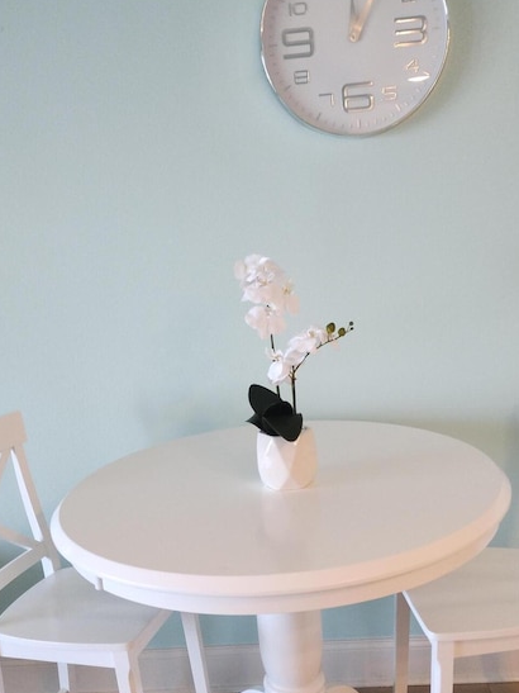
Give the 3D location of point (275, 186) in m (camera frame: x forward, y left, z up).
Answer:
(1.98, -0.04, 0.41)

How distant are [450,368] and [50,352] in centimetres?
109

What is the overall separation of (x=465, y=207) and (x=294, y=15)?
627 millimetres

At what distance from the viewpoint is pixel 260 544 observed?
4.12ft

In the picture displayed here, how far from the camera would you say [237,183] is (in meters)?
1.99

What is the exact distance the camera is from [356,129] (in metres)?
1.93

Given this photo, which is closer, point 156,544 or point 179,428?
point 156,544

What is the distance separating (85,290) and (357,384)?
0.78m

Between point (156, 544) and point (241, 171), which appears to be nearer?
point (156, 544)

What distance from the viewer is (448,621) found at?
4.75 feet

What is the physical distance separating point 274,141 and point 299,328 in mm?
483

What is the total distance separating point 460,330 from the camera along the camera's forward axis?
1992 mm

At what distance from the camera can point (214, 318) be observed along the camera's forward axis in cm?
203

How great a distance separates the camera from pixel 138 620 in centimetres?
157

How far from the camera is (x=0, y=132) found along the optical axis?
6.65 ft

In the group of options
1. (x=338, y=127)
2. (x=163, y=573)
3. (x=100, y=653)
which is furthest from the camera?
(x=338, y=127)

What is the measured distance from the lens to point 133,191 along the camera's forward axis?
201cm

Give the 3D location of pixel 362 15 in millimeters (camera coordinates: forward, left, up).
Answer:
(1894, -250, 792)

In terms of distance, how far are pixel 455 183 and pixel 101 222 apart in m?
0.92

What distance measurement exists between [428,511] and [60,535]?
0.68 metres

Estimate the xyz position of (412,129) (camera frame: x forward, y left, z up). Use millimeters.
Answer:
(1942, -385, 540)

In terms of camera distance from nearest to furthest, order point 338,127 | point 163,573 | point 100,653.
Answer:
point 163,573 → point 100,653 → point 338,127
